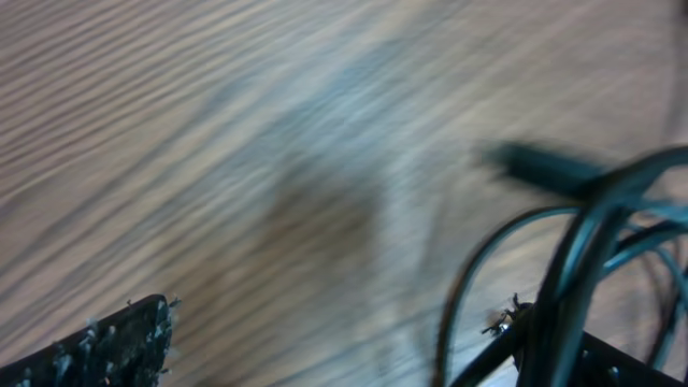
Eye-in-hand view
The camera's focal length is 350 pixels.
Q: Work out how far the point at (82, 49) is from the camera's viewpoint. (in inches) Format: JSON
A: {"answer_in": 5.9}
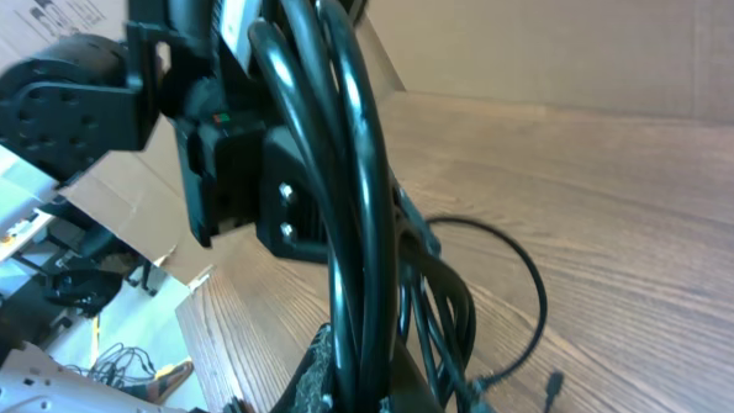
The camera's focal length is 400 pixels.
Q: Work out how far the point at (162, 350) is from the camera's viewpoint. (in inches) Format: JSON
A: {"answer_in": 95.1}
